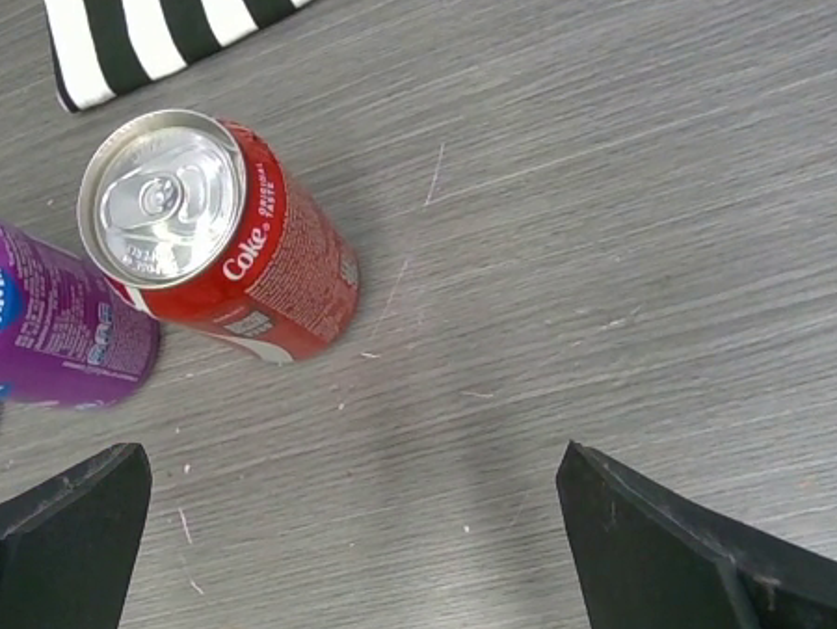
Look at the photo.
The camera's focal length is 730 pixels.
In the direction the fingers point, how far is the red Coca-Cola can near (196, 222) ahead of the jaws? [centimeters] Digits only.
8.4
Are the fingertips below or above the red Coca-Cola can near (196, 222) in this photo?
below
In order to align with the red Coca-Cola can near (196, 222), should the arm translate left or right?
left
